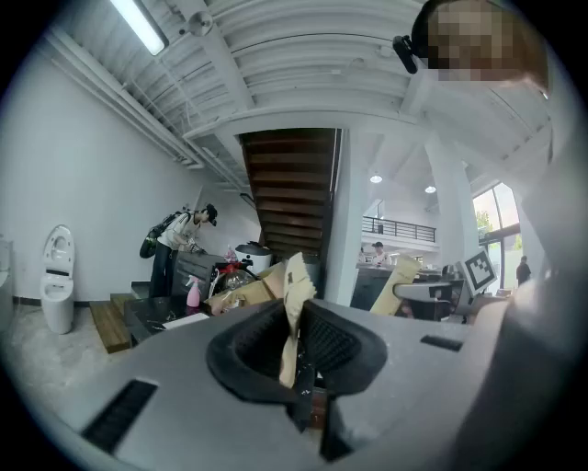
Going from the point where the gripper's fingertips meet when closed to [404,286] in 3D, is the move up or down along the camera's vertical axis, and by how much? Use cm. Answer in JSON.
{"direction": "down", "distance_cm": 4.7}

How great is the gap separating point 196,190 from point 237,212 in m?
1.650

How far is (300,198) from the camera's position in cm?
218.2

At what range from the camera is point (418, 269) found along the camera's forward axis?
21.7 centimetres

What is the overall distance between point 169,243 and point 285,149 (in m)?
1.928

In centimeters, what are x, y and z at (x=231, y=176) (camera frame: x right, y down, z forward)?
(-126.2, -117.0, 263.6)

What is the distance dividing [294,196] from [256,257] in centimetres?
111.6

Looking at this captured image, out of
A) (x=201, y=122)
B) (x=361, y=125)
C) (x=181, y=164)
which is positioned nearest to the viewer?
(x=361, y=125)

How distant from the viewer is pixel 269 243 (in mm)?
3278

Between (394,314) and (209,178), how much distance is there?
12.079ft

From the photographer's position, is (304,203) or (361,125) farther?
(304,203)

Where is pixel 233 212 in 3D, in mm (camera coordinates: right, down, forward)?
(-1768, -586, 3961)

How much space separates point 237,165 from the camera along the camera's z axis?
102.79 inches

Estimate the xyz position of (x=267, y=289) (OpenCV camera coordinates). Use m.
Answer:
(-0.145, 0.331, 0.767)

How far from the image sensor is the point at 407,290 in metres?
0.201

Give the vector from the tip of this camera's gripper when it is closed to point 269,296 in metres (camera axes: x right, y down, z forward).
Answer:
(-0.143, 0.322, 0.653)

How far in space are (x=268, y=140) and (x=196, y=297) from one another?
6.337 feet

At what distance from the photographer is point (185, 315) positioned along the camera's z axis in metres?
0.614

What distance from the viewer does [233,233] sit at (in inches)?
159.17

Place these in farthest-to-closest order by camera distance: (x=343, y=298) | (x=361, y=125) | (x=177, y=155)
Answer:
(x=177, y=155)
(x=361, y=125)
(x=343, y=298)

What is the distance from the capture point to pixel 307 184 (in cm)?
203.4

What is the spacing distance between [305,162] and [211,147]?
1740 mm

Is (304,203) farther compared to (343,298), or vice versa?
(304,203)

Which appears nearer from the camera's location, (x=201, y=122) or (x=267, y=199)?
(x=201, y=122)

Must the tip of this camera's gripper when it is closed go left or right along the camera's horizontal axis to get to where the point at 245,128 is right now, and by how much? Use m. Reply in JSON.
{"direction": "left", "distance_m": 0.585}

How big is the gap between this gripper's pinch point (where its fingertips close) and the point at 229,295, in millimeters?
904

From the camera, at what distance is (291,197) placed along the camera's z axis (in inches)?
87.17
